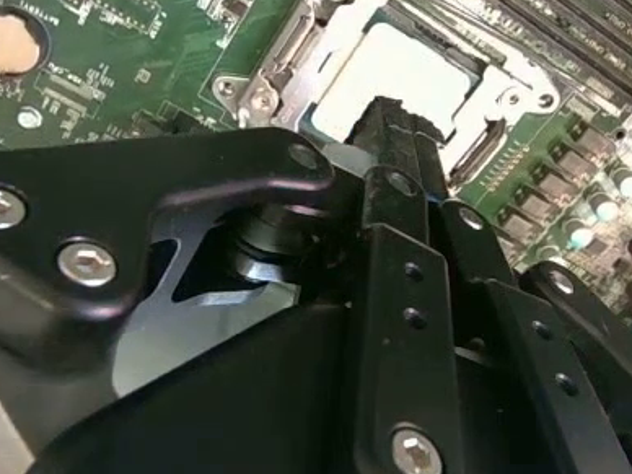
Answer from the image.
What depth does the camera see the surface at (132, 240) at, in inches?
~3.0 in.

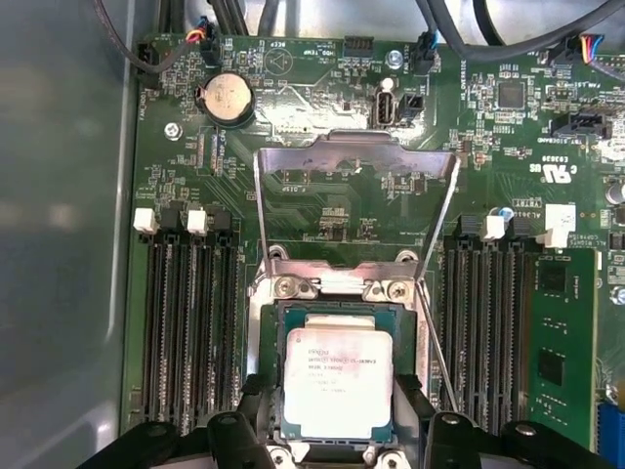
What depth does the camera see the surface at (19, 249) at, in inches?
~4.2 in.

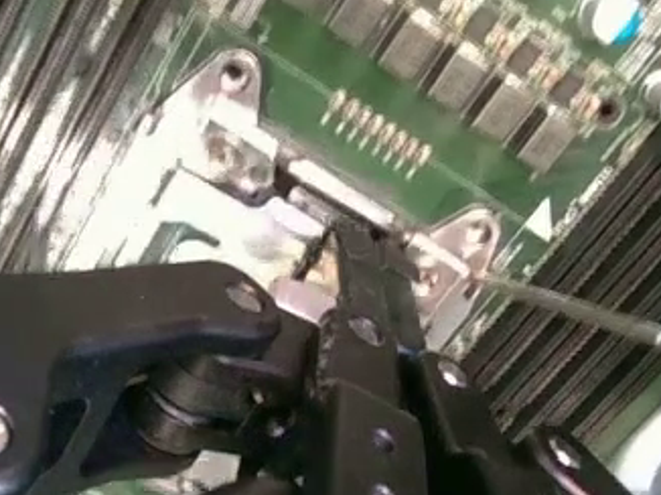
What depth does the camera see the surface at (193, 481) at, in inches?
~7.0 in.

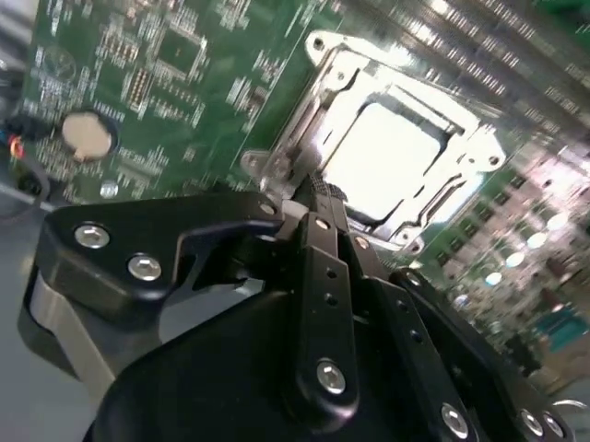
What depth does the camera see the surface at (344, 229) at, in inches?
~5.0 in.

